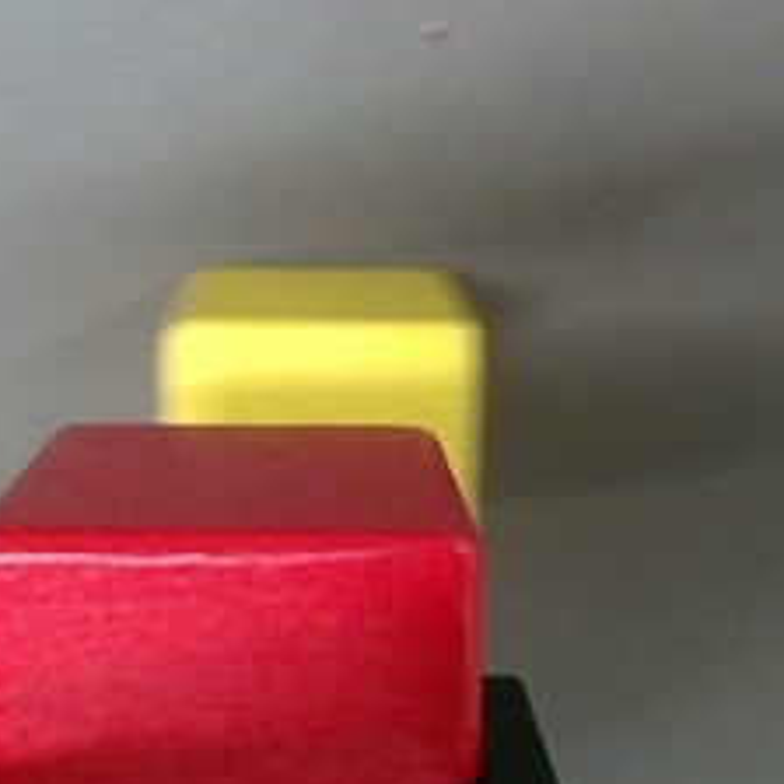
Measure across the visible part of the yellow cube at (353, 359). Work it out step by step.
Physical size ≈ 5.5 cm
Edge pixels: (173, 308), (483, 396)
Size in the image = √((483 - 173)² + (396 - 308)²) = 322 px
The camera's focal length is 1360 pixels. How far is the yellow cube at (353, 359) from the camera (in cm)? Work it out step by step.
Depth = focal length · physical size / size in the image = 1360 · 5.5 / 322 = 23.2 cm
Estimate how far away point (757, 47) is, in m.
0.261
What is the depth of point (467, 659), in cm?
13.3
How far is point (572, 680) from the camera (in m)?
0.282
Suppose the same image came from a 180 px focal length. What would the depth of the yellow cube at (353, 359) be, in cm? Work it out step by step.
Depth = focal length · physical size / size in the image = 180 · 5.5 / 322 = 3.1 cm
